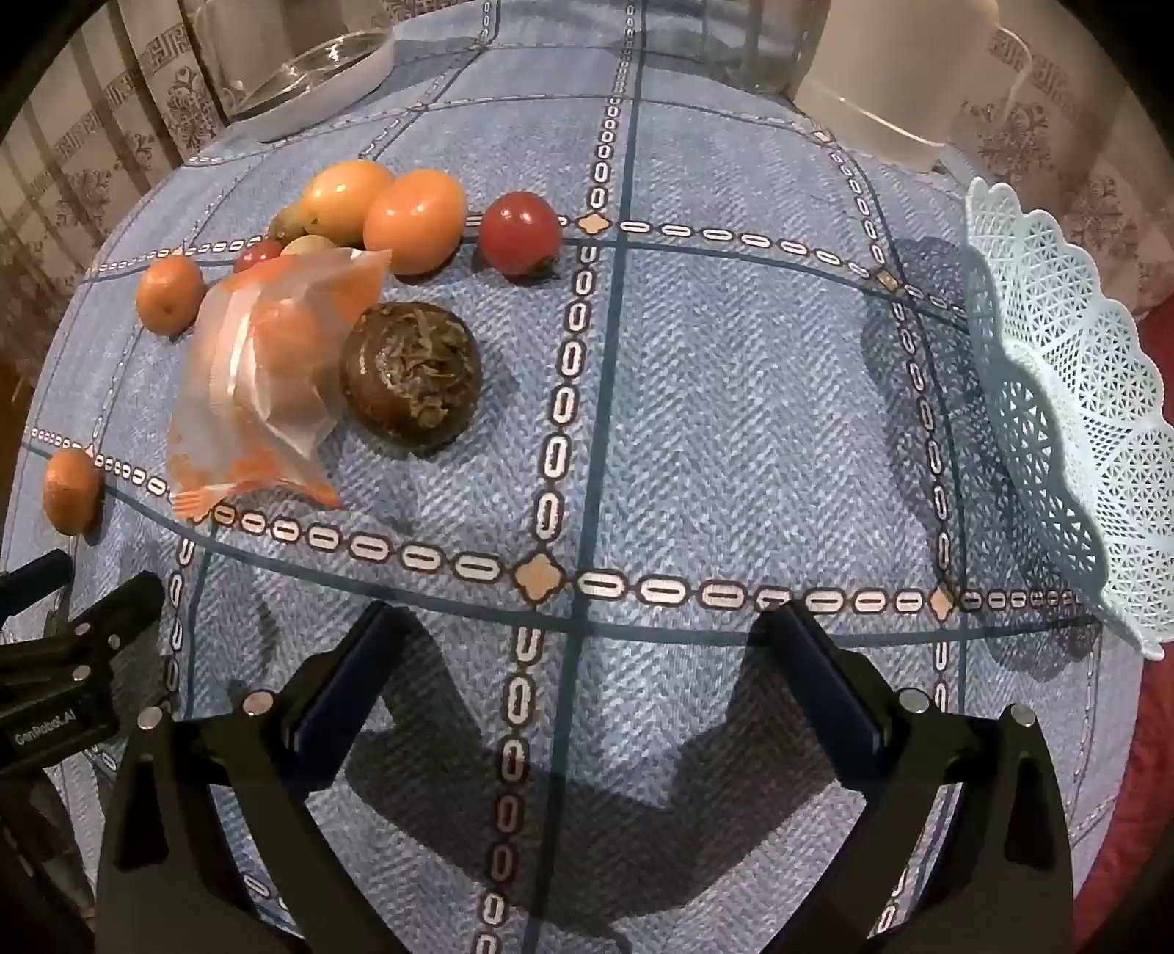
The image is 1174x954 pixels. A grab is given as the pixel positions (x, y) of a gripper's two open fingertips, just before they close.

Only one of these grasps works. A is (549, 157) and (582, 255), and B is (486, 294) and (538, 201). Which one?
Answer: B

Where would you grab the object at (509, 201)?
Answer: [[488, 311], [559, 194]]

